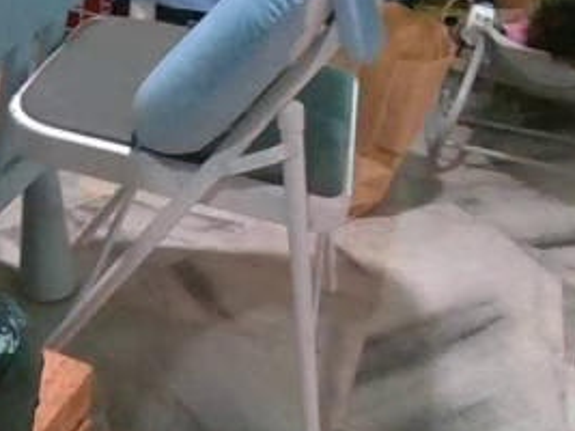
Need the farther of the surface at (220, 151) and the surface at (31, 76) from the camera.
surface at (31, 76)
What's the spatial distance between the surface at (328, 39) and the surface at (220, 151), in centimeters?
15.6
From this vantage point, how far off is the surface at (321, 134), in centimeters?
103.1
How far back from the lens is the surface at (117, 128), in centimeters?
94.2
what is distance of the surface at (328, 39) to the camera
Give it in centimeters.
80.6
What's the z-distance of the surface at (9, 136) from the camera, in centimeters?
93.0
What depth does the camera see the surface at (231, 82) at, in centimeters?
82.0
